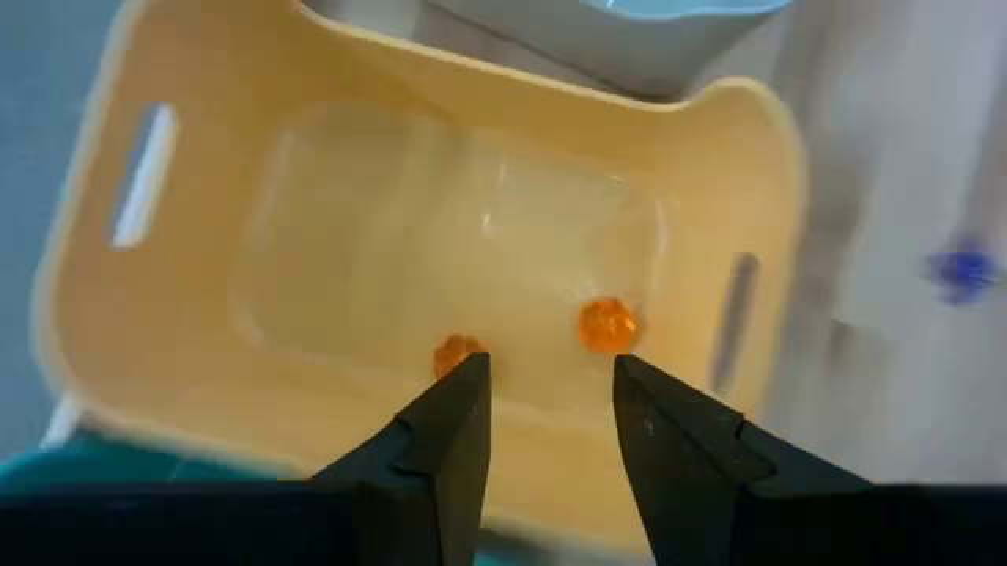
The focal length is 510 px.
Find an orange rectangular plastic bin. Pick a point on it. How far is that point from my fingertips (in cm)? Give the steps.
Where the fingertips would meet: pixel (555, 377), depth ≈ 11.0 cm
Orange rectangular plastic bin: pixel (188, 236), depth ≈ 18.2 cm
Forward = object depth - fingertip depth = 18.2 - 11.0 = 7.2 cm
Right of the fingertips ≈ -12.5 cm
Down from the fingertips ≈ -3.8 cm
Total distance = √(forward² + right² + down²) = √(7.2² + (-12.5)² + (-3.8)²) = 14.9 cm
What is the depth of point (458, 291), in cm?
22.0
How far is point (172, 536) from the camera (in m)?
0.036
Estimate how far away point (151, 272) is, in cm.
16.9
